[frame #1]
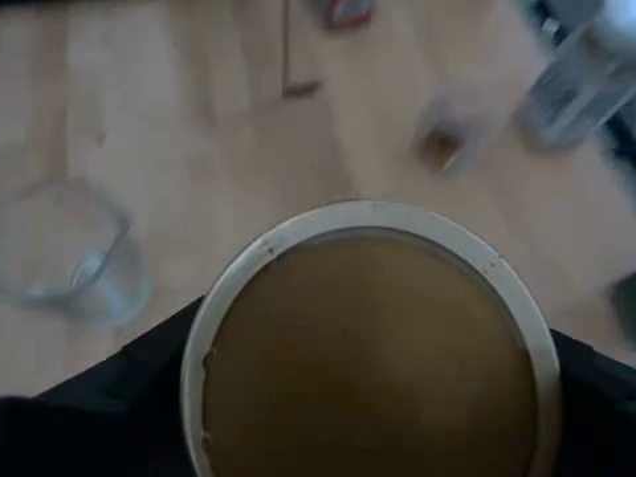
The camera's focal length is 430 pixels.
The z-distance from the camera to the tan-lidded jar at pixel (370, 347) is 2.7 inches.
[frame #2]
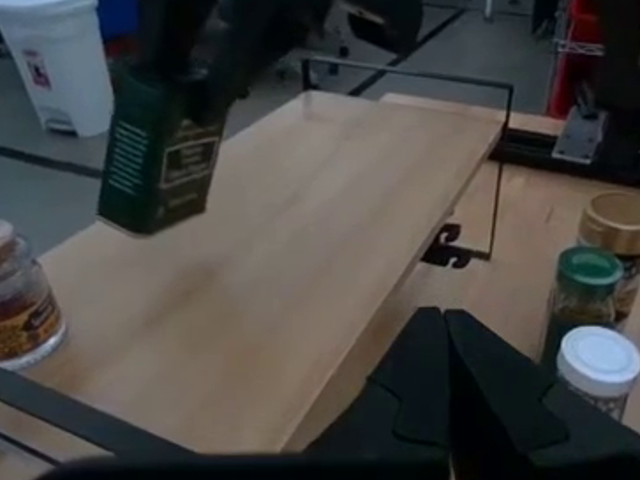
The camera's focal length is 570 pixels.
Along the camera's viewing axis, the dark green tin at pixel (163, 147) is 11.1 inches out.
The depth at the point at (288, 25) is 11.2 inches.
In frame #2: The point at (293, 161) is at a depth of 17.3 inches.
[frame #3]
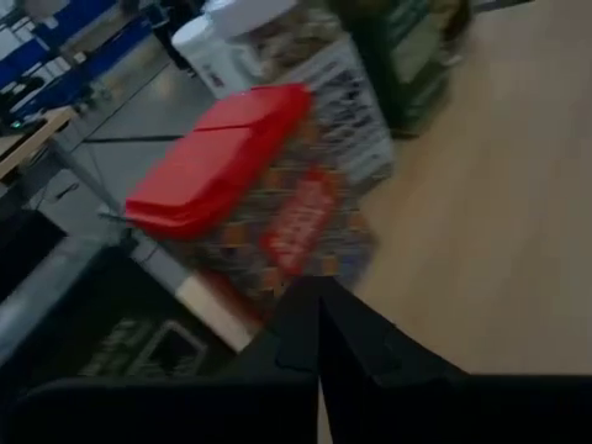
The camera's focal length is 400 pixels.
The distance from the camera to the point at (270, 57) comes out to 5.8 inches.
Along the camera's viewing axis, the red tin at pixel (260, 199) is 4.7 inches out.
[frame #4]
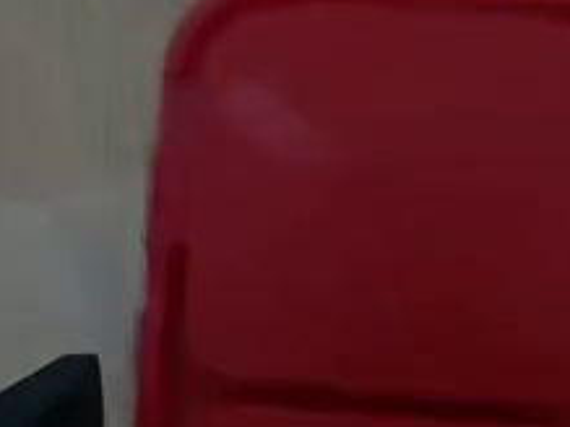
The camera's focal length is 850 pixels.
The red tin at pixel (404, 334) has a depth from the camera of 3.0 inches.
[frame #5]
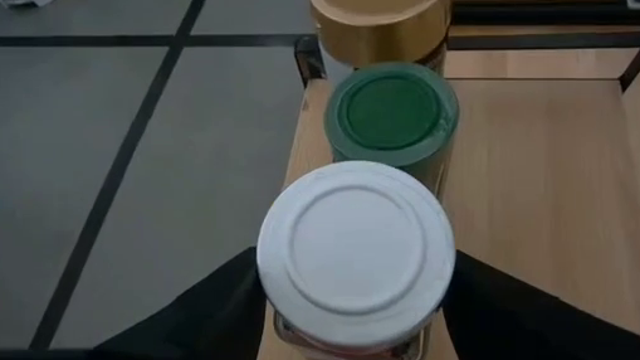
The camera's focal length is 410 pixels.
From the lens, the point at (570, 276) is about 7.9 inches away.
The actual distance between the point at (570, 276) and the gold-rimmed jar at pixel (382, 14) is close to 6.1 inches.
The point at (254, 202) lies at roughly 53.2 inches from the camera.
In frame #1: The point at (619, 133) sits 60.1 inches from the camera.
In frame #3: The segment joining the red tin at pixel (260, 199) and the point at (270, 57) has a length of 2.4 inches.
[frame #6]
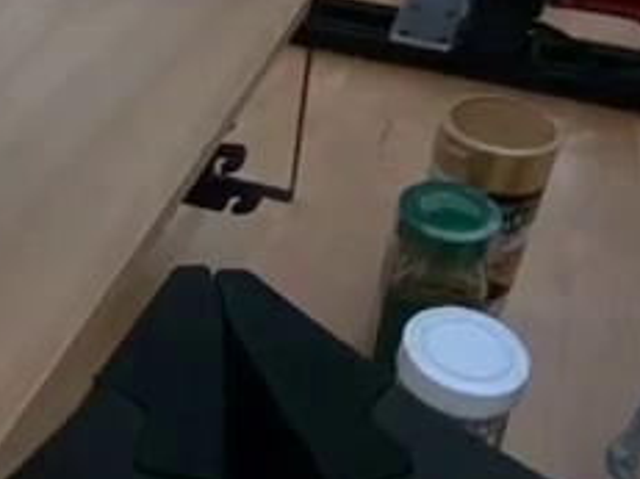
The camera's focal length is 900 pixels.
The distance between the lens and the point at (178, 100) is 15.2 inches.
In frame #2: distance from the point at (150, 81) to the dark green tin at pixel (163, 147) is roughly 1.2 inches
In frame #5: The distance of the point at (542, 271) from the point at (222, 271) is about 7.1 inches.
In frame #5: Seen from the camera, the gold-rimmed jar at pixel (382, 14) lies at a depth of 6.4 inches.
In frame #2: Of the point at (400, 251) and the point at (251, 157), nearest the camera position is the point at (400, 251).
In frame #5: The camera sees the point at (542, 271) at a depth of 8.0 inches.
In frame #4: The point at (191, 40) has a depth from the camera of 3.1 inches.
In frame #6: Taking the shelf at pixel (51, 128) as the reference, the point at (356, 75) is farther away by 15.2 inches.
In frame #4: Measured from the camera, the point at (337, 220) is 3.0 inches away.
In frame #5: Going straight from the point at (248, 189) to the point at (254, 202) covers 2.2 inches.
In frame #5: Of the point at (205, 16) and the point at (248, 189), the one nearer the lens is the point at (248, 189).
